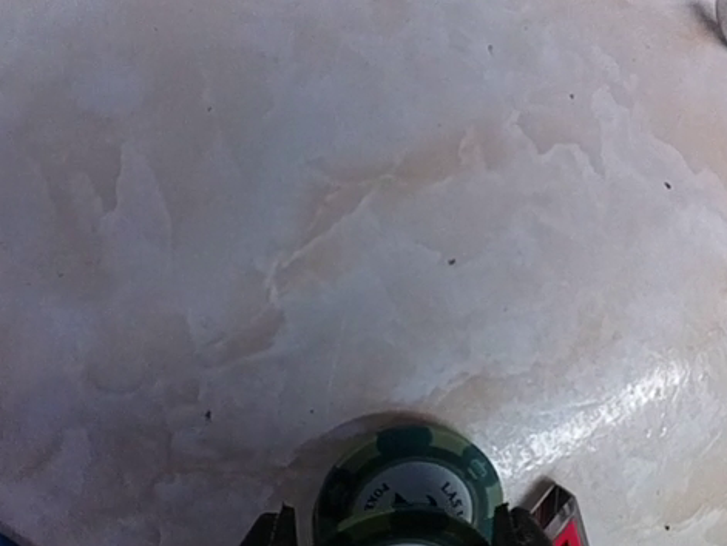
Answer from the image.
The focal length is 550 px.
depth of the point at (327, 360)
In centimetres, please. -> 11
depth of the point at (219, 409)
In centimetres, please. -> 11
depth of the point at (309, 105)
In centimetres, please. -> 11
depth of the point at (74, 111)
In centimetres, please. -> 10
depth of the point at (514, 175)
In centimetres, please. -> 12
